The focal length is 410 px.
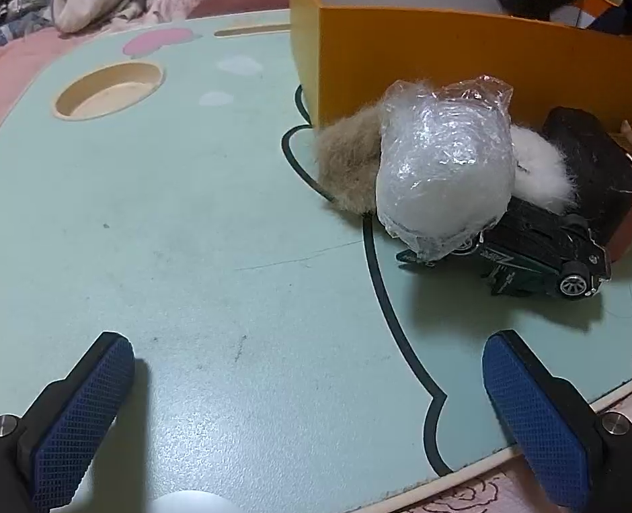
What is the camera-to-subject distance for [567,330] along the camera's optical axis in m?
0.121

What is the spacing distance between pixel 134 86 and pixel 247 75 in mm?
80

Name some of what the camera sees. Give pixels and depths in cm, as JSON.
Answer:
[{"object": "mint-green table", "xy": [175, 231], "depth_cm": 15.0}, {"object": "dark green toy car", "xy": [538, 261], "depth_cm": 11.3}, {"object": "orange box", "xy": [477, 63], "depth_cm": 14.2}]

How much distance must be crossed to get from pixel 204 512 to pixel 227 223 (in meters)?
0.102

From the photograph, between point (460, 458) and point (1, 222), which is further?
point (1, 222)

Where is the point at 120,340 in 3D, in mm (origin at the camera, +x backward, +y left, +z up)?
(-104, 54, -24)

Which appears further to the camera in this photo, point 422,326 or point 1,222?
point 1,222

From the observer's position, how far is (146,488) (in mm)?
91

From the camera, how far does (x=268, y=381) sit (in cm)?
11.4

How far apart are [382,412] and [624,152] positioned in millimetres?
131

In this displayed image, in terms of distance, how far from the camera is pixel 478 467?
94 millimetres

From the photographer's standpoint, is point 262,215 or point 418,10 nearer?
point 418,10

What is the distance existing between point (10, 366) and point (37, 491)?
0.074 m

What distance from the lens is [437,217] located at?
0.105m

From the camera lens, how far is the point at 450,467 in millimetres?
96

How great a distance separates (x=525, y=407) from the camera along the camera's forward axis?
0.086 m

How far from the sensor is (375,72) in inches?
5.63

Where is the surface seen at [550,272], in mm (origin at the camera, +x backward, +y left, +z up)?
(-113, -72, -6)
